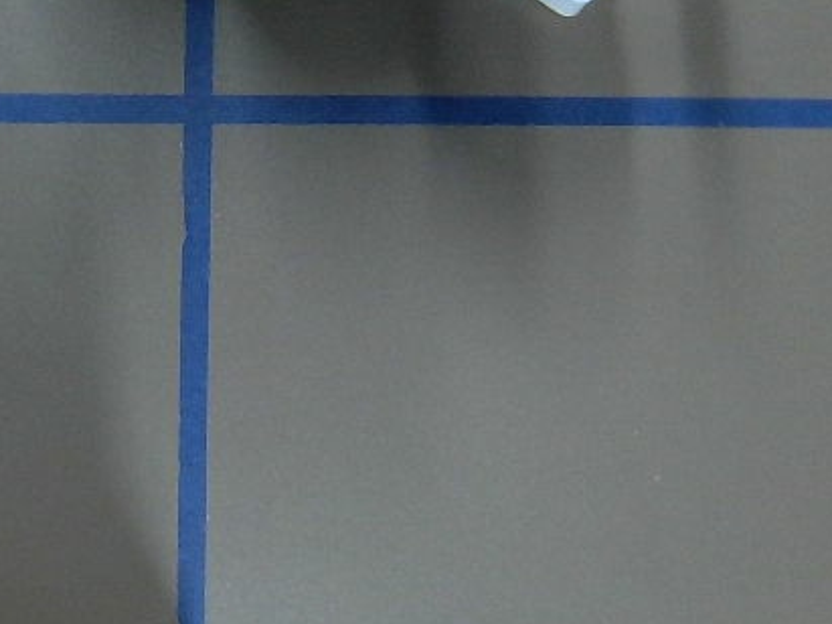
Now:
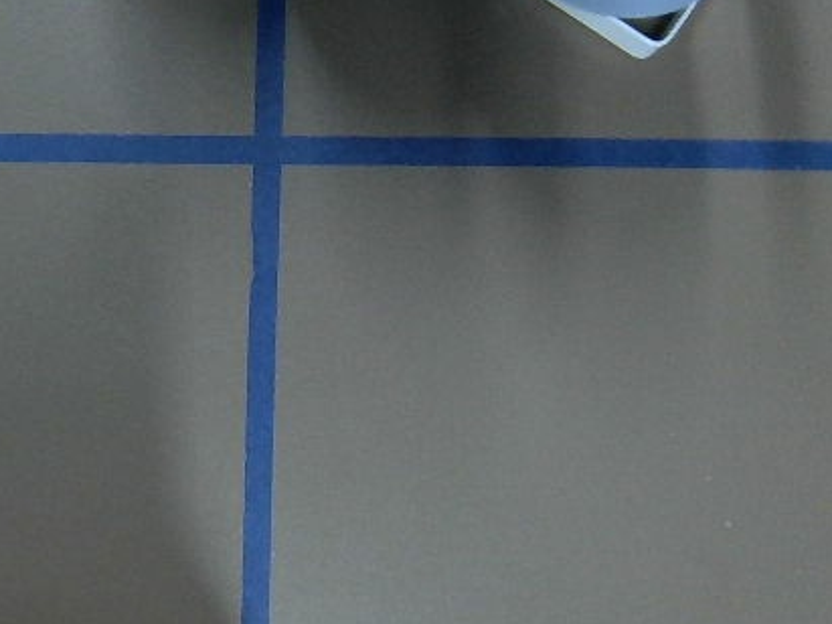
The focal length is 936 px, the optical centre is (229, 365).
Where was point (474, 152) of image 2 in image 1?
[405, 111]
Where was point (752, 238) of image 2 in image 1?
[678, 195]
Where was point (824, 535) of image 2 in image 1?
[751, 489]
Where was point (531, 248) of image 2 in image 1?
[462, 206]
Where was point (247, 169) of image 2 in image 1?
[179, 128]
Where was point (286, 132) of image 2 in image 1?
[217, 91]
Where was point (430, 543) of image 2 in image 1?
[365, 503]
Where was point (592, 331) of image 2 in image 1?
[522, 289]
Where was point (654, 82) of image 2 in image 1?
[582, 39]
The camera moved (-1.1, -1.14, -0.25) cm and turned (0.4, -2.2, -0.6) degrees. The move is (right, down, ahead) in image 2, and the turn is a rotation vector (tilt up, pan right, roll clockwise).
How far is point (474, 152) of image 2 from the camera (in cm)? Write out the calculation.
Match in image 1: (405, 111)
Lens distortion: small
With the camera's turn undone = (405, 111) rotated by (-0.4, 2.2, 0.6) degrees = (445, 118)
Disparity in y = 118 − 152 = -34 px
Pixels from centre = 118 − 365 = -247 px
Depth = (focal length × move down − pixels from centre × move ahead) ÷ disparity = (936 × (-1.14) − (-247) × (-0.25)) ÷ (-34) = (-1067.04 − 61.75) ÷ (-34) = -1128.79 ÷ (-34) = 33.2 cm
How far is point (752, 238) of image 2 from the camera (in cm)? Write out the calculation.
Match in image 1: (678, 195)
Lens distortion: small
With the camera's turn undone = (678, 195) rotated by (-0.4, 2.2, 0.6) degrees = (724, 203)
Disparity in y = 203 − 238 = -35 px
Pixels from centre = 203 − 365 = -162 px
Depth = (focal length × move down − pixels from centre × move ahead) ÷ disparity = (936 × (-1.14) − (-162) × (-0.25)) ÷ (-35) = (-1067.04 − 40.5) ÷ (-35) = -1107.54 ÷ (-35) = 31.6 cm
